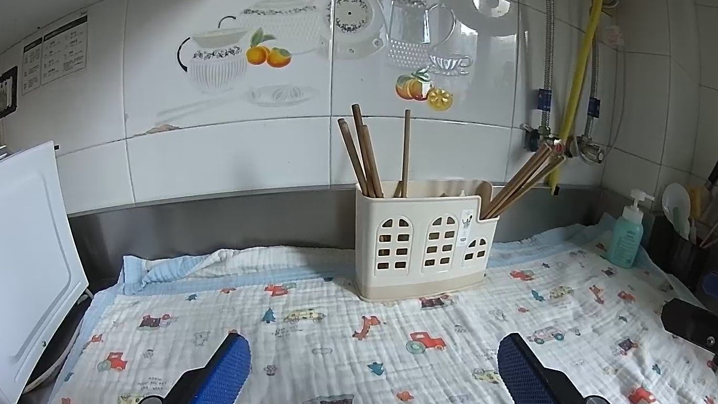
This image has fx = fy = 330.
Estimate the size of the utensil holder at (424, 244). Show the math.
Physical size ≈ 15.6 cm
Edges: (425, 181), (428, 296)
Size in the image = √((428 − 425)² + (296 − 181)²) = 115 px
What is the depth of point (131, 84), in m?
0.34
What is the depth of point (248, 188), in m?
0.47
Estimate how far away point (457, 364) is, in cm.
32.1
